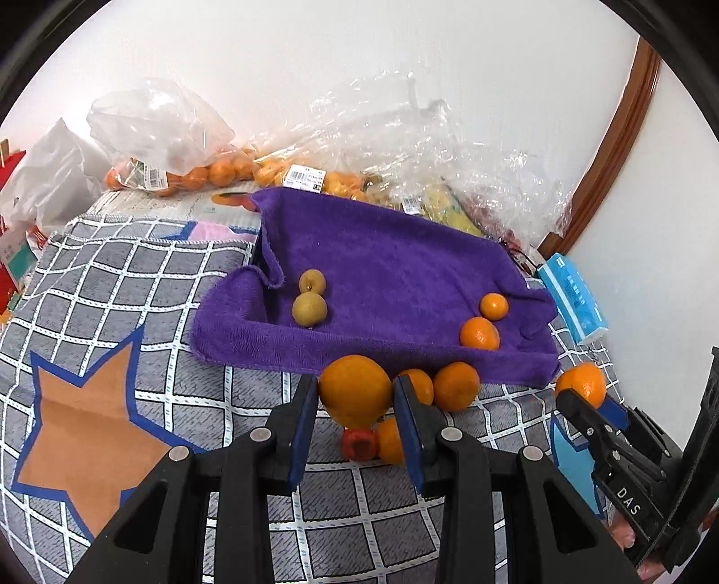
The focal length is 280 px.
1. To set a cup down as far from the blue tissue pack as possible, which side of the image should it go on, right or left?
left
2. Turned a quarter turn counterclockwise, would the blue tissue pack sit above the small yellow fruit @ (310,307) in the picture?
yes
